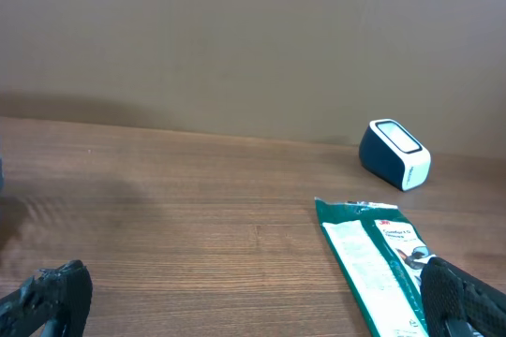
breadth of the scanner = 13.5cm
range to the green packet = 35.1cm
